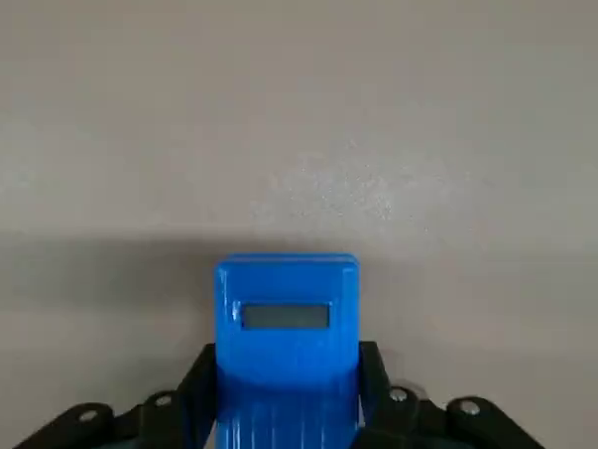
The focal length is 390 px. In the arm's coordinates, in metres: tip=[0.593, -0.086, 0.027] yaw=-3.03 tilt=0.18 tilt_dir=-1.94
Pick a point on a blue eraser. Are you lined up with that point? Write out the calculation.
Blue eraser: pixel (288, 330)
Spot straight below the gripper: (293, 355)
Offset right in the image ≈ -0.002 m
Offset up in the image ≈ 0.016 m
Image right, in the arm's axes = (cos(yaw), sin(yaw)) = (cos(-3.03), sin(-3.03)) = (-0.994, -0.111)
Image up, in the arm's axes = (-sin(yaw), cos(yaw)) = (0.111, -0.994)
Move = offset right * image right + offset up * image up = -0.002 * (-0.994, -0.111) + 0.016 * (0.111, -0.994) = (0.004, -0.016) m
Target = tip + move = (0.593, -0.086) + (0.004, -0.016) = (0.597, -0.102) m
Length of the move = sqrt(0.004^2 + (-0.016)^2) = 0.016 m
Lined up (within 0.02 m)? 0.016 < 0.02, so yes
